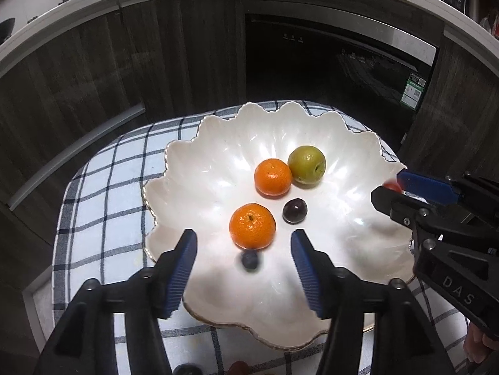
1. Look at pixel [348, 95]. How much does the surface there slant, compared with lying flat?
About 87°
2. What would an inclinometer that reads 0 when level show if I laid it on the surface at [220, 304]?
About 58°
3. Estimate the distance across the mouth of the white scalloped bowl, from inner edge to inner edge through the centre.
About 26.5 cm
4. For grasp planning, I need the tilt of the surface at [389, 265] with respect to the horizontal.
About 65°
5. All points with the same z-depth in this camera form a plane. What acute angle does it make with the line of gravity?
About 52°
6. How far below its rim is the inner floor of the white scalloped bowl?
About 5.8 cm
